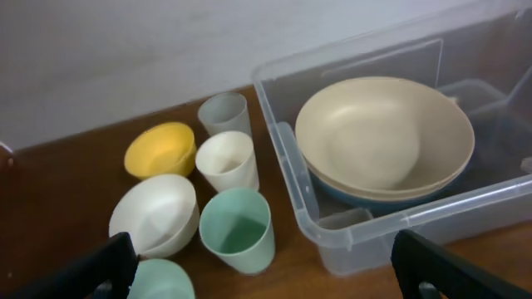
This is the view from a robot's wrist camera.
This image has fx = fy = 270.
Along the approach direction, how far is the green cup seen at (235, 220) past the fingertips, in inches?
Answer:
7.3 in.
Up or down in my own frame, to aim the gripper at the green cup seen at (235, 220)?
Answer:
Down.
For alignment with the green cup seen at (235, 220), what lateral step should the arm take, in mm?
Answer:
Left 38 mm.
